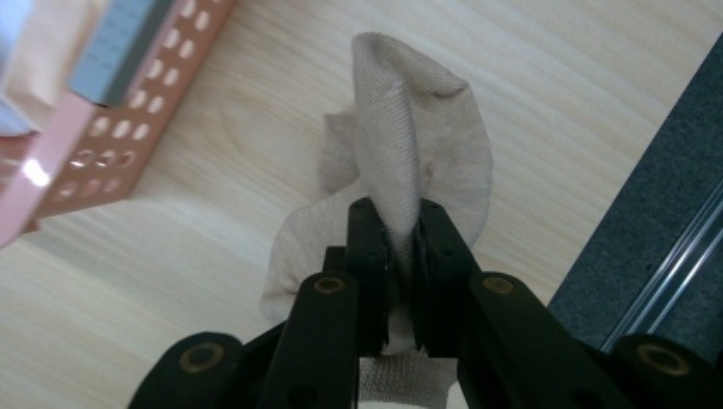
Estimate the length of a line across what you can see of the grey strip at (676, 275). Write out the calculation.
Physical span ≈ 9.1 cm
Edges: (660, 264), (688, 284)
Span in pixels = √((688 − 660)² + (284 − 264)²) = 34 px
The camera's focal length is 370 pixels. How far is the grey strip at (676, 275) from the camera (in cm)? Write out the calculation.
Depth = focal length × physical span / span in pixels = 370 × 9.1 / 34 = 99.0 cm
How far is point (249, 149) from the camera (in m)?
0.201
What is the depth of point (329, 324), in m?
0.061
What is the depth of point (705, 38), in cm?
20.0
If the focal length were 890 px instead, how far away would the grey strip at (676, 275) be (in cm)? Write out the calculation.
Depth = focal length × physical span / span in pixels = 890 × 9.1 / 34 = 238.2 cm
